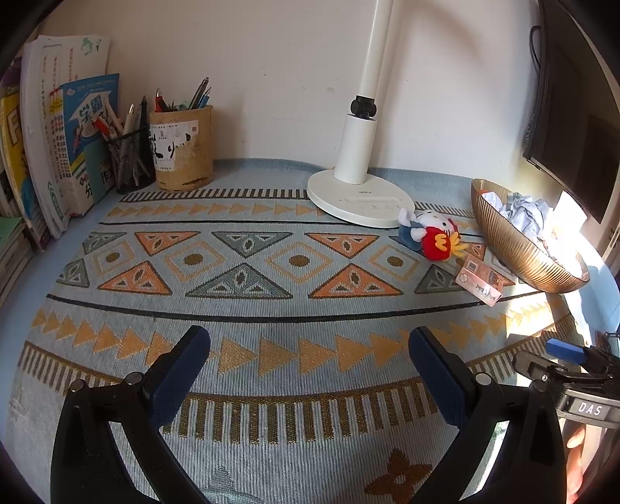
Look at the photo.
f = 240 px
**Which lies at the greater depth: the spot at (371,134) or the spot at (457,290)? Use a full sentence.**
From the camera's viewpoint, the farther of the spot at (371,134) and the spot at (457,290) is the spot at (371,134).

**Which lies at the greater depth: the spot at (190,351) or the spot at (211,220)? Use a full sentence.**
From the camera's viewpoint, the farther of the spot at (190,351) and the spot at (211,220) is the spot at (211,220).

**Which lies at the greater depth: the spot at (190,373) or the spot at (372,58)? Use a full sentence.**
From the camera's viewpoint, the farther of the spot at (190,373) and the spot at (372,58) is the spot at (372,58).

